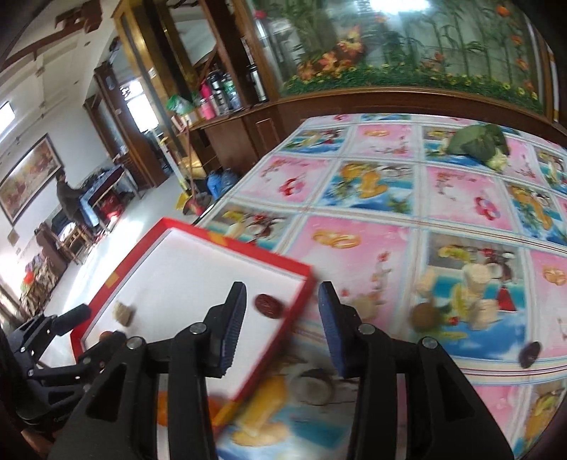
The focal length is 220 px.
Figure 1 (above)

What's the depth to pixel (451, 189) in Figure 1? around 22.2 cm
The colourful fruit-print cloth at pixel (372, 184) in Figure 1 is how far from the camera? around 27.9 cm
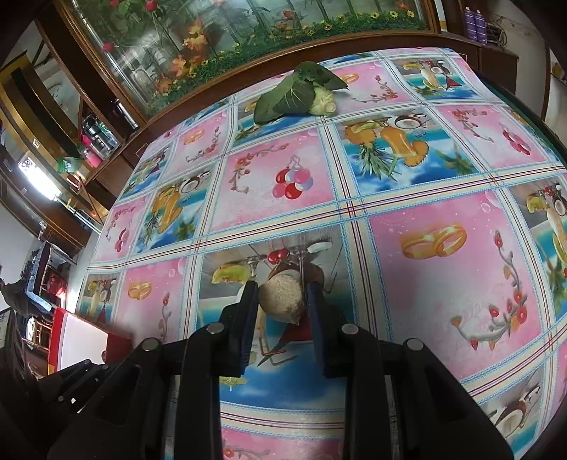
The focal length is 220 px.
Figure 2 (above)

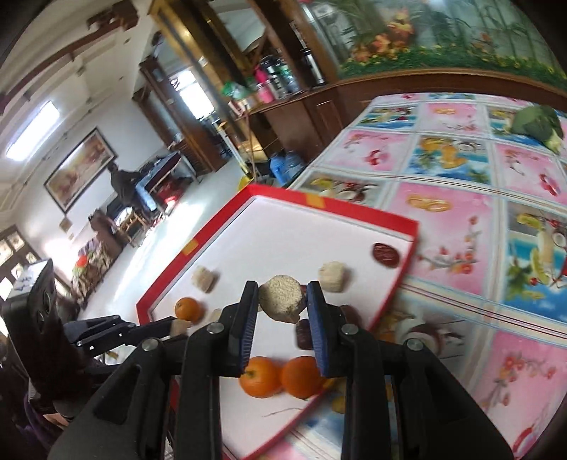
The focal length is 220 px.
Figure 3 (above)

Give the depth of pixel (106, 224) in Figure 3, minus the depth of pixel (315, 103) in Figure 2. 271.8 cm
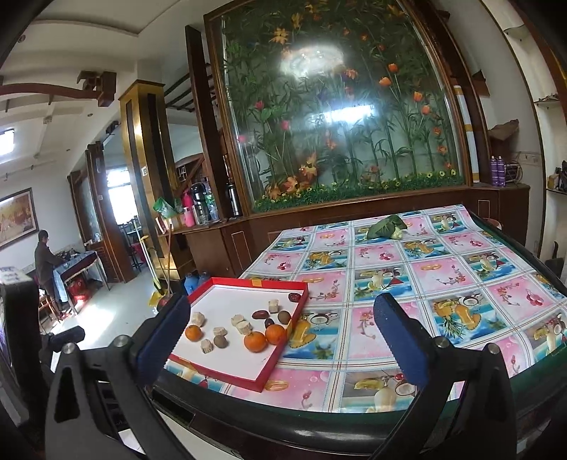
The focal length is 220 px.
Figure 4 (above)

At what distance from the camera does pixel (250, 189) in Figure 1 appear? around 35.1 cm
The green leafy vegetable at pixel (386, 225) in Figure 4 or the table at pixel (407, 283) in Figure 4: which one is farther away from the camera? the green leafy vegetable
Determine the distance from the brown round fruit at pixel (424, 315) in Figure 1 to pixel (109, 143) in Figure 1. around 505.8 cm
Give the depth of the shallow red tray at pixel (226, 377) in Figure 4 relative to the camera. around 24.0 cm
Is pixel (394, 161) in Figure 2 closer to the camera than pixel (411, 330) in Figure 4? nope
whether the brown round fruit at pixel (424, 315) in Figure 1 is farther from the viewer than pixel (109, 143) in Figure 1 nope
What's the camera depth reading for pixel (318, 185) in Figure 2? around 18.7 cm
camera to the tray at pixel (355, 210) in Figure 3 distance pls around 20.9 cm
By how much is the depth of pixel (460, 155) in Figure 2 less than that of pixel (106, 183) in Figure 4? 260.9 cm
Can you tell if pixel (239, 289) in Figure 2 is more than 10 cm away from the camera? yep
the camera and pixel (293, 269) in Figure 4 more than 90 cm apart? nope
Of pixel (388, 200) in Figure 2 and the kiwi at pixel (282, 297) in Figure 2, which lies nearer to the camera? the kiwi at pixel (282, 297) in Figure 2
